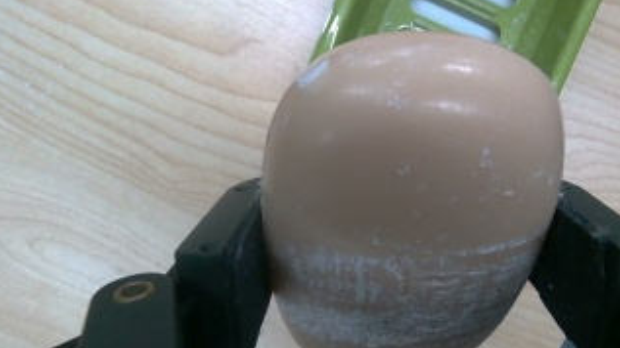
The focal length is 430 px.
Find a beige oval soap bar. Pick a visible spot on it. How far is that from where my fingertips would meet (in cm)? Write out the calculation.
Where the fingertips would meet: pixel (410, 226), depth ≈ 11.2 cm
Beige oval soap bar: pixel (413, 184), depth ≈ 7.3 cm
Forward = object depth - fingertip depth = 7.3 - 11.2 = -3.9 cm
Right of the fingertips ≈ -0.3 cm
Down from the fingertips ≈ -1.0 cm
Distance = √(forward² + right² + down²) = √((-3.9)² + (-0.3)² + (-1.0)²) = 4.0 cm
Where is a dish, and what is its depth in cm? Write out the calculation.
Pixel: (472, 4)
Edges: (325, 25), (589, 25)
Span in pixels = 589 - 325 = 264 px
Actual span ≈ 10.3 cm
Distance from the camera = focal length · actual span / span in pixels = 430 · 10.3 / 264 = 16.8 cm
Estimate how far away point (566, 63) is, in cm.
16.9
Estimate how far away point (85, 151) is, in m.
0.192
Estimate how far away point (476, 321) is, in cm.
8.7
